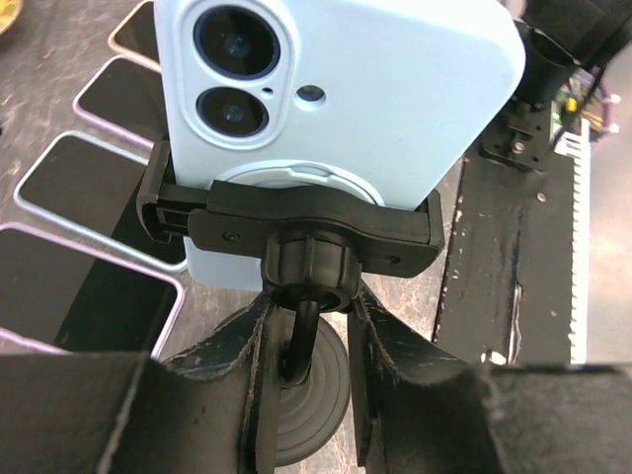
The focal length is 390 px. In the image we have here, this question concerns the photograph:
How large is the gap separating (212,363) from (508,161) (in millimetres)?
377

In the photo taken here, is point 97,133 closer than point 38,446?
No

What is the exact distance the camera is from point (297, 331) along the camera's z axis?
0.115m

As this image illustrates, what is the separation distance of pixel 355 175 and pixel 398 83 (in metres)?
0.031

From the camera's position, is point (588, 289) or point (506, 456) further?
point (588, 289)

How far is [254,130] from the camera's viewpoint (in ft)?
0.306

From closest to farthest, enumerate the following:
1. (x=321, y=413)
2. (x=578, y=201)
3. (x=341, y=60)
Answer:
(x=341, y=60), (x=321, y=413), (x=578, y=201)

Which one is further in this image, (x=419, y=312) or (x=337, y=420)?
(x=419, y=312)

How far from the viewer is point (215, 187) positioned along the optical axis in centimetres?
10.7

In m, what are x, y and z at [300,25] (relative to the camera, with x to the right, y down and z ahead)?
(-0.004, -0.039, 0.070)

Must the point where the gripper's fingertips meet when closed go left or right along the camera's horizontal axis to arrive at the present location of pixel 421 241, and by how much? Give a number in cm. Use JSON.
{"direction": "right", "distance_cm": 3.1}

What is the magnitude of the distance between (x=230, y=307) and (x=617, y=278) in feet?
1.128

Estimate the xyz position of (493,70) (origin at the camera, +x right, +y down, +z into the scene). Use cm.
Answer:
(3.5, -3.4, 7.8)

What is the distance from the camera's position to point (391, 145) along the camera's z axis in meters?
0.096

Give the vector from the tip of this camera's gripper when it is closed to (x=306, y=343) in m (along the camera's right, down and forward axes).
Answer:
(-0.003, 0.013, -0.034)

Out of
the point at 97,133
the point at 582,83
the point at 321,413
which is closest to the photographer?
the point at 321,413

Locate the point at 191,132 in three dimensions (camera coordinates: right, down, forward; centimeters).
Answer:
(-3.2, -2.6, 9.4)

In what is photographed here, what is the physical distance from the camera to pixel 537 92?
373 millimetres

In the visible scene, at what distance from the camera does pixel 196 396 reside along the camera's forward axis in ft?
0.147

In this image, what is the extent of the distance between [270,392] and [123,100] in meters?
0.340

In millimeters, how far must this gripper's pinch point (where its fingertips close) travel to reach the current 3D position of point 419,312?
191

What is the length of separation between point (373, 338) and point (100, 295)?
25.8cm

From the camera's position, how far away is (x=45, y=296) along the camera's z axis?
0.274 m

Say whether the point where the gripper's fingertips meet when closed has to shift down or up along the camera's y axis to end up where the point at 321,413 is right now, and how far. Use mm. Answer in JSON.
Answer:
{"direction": "down", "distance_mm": 104}

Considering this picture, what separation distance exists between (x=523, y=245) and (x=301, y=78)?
32.9 centimetres

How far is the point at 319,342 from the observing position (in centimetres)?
29.0

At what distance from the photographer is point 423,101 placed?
8.4 centimetres
